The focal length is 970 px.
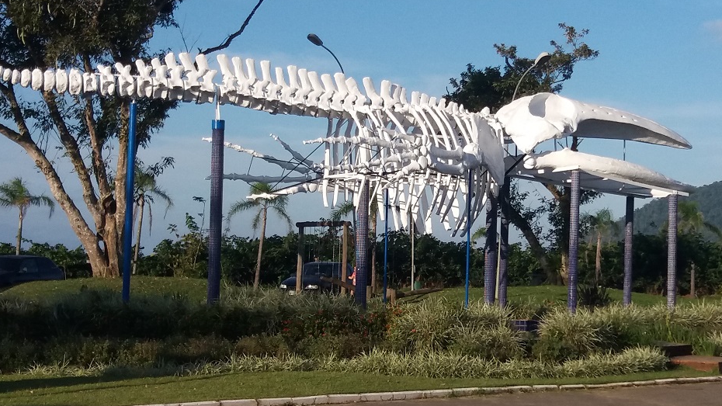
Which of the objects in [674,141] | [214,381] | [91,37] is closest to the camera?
[214,381]

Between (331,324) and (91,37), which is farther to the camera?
(91,37)

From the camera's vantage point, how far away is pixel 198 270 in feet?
109

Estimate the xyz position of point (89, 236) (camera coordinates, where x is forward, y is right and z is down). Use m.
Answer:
(28.69, -7.93, 0.98)

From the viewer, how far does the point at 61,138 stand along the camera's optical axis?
28664 mm

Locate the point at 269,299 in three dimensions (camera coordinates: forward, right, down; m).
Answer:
(15.65, -1.48, 1.55)

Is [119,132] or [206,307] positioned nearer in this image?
[206,307]

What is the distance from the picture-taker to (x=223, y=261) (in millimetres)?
33175

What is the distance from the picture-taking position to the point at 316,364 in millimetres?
13563

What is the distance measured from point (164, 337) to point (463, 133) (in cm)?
715

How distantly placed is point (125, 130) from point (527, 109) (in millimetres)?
12769

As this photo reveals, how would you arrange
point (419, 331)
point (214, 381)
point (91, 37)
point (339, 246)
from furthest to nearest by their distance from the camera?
1. point (339, 246)
2. point (91, 37)
3. point (419, 331)
4. point (214, 381)

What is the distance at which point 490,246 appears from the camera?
1937cm

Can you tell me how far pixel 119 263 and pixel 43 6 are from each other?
25.2 ft

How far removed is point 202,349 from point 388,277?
21.7 metres

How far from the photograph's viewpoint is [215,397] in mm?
10837

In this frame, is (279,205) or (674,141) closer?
(674,141)

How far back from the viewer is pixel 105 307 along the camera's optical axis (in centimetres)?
1442

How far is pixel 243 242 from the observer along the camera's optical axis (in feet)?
115

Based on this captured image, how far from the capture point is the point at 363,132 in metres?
16.4

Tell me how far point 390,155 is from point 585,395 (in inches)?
212

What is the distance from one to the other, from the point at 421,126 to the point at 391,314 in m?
3.71

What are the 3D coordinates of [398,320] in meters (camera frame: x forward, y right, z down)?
(14.78, 0.57, 1.80)
